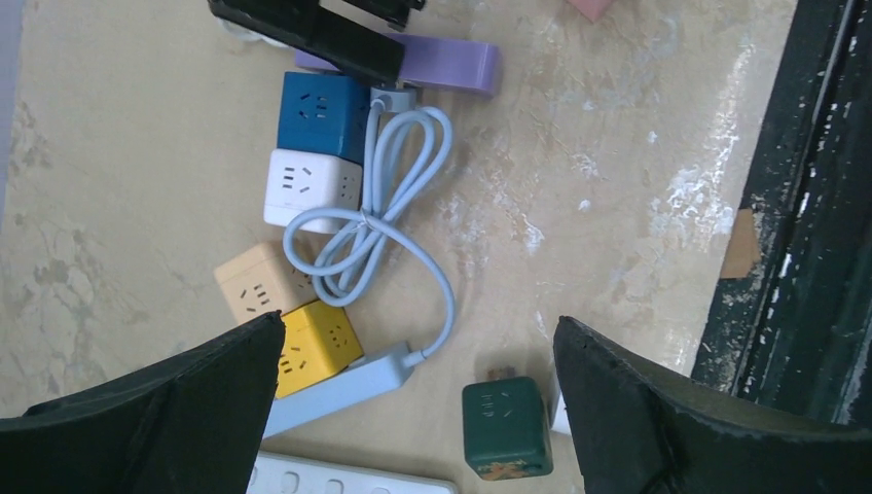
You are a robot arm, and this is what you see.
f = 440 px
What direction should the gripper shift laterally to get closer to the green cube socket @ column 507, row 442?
Right
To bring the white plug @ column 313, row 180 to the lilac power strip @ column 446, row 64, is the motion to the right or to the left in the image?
Right
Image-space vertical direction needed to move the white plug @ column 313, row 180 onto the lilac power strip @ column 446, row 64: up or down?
Up
